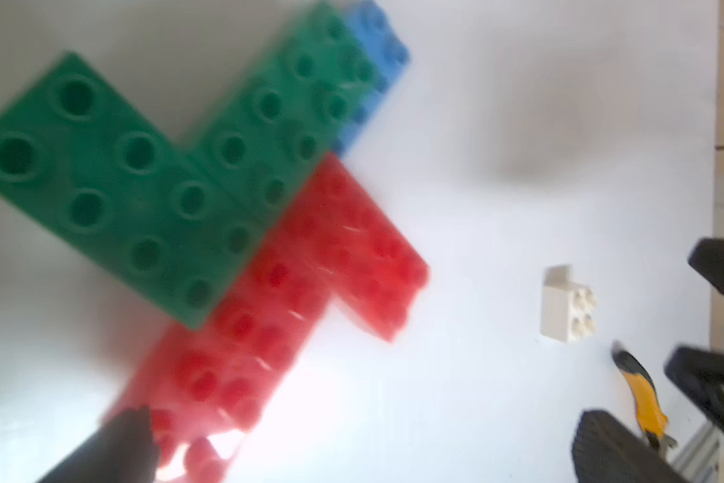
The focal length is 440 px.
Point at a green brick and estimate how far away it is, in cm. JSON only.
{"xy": [70, 153], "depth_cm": 9.4}
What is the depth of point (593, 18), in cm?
32.0
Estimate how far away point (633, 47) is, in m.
0.363
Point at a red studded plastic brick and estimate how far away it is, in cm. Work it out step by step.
Pixel: (334, 229)
Edge pixels: (327, 284), (385, 217)
Size in the image = √((385 − 327)² + (284 − 217)²) = 89 px
Real size ≈ 3.0 cm
Depth = focal length × real size / size in the image = 440 × 3.0 / 89 = 14.8 cm
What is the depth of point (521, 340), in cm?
27.6
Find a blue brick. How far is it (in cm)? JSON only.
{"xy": [386, 50], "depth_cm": 17.0}
